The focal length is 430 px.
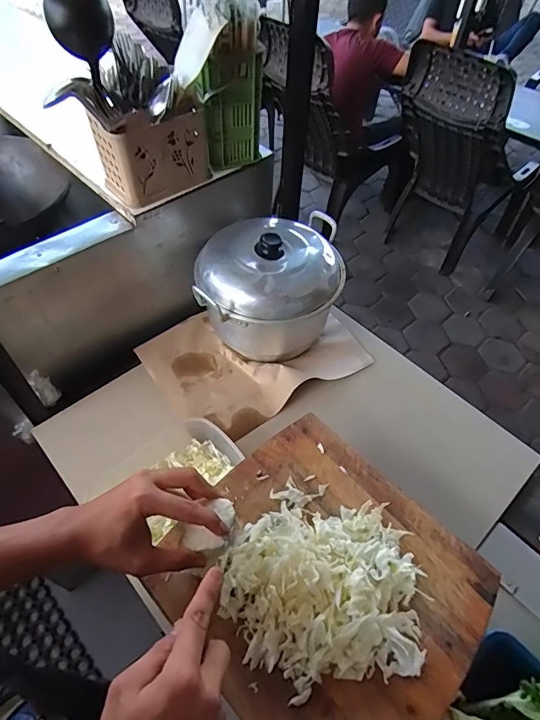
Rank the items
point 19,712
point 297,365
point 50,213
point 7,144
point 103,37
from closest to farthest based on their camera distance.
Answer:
point 19,712 → point 103,37 → point 297,365 → point 50,213 → point 7,144

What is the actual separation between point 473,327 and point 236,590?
204.5 cm

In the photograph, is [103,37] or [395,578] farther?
[103,37]

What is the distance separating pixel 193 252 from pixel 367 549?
580 mm

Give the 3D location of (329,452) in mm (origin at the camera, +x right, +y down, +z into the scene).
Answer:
(75, 116, 546)

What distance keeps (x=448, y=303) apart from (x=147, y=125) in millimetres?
1974

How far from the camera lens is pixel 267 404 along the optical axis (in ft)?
2.473

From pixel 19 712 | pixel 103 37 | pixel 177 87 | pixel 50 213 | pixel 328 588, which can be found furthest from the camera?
pixel 50 213

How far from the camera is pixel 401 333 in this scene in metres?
2.117

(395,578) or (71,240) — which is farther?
(71,240)

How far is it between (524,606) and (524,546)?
88 millimetres

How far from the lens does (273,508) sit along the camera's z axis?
1.651ft

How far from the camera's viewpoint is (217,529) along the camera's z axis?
395 millimetres

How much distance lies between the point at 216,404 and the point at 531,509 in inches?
20.70

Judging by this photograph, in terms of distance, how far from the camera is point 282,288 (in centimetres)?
68.6

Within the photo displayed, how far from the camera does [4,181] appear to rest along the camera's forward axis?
53.67 inches

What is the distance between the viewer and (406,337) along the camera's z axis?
2099mm

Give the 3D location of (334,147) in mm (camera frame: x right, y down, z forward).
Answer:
(335, -1094, 2239)

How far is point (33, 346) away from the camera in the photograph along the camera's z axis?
27.50 inches

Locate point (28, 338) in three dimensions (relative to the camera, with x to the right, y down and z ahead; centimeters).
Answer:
(-37.9, -3.4, 68.2)

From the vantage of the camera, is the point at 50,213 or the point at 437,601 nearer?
the point at 437,601

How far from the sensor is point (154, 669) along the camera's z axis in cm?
30.3
